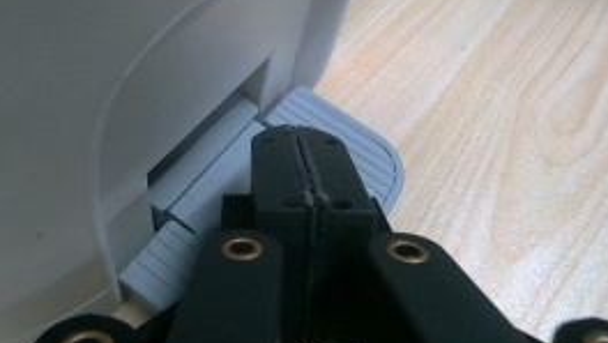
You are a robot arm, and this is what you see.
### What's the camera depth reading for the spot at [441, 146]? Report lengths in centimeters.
14.9 cm.

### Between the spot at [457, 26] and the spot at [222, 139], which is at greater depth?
The spot at [457, 26].

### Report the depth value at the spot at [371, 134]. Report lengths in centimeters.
11.3 cm.

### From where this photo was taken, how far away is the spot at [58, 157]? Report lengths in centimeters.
6.2 cm.

